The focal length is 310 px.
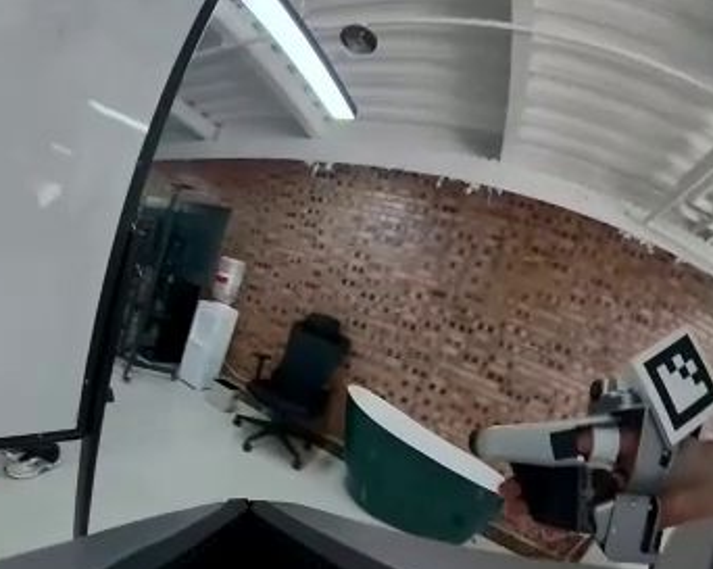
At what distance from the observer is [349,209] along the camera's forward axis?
277.9 cm

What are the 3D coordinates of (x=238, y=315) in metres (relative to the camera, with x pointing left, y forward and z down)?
(1.115, 2.889, 0.280)

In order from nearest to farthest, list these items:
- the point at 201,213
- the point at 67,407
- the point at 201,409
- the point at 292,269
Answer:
the point at 67,407, the point at 201,409, the point at 201,213, the point at 292,269

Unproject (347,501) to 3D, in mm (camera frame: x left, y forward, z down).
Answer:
(-24, 1754, 1361)

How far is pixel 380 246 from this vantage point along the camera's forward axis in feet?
8.660

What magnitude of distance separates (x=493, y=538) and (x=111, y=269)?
109.90 inches

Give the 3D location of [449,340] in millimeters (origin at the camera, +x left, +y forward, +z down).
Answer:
(-681, 2364, 388)

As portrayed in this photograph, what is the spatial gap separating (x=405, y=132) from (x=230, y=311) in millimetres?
2178

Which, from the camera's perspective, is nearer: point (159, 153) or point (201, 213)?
point (201, 213)

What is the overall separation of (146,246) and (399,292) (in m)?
2.215

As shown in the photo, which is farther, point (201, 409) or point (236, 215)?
point (236, 215)

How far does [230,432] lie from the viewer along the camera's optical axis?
1.985m

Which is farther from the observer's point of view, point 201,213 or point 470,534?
point 201,213

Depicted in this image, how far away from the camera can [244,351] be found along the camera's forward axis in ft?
9.186

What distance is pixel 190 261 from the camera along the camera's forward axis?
236.5cm

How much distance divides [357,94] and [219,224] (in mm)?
1539

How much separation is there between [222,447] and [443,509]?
144.1cm

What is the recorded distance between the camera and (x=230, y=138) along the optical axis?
3.377 metres

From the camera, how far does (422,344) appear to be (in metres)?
2.407

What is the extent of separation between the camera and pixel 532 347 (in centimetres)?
220.9

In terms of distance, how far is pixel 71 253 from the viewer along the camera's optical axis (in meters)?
0.276

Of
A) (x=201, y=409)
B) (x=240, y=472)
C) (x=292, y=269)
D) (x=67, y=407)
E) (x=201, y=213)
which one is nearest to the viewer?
(x=67, y=407)

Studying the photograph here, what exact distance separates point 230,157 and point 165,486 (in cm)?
331.0
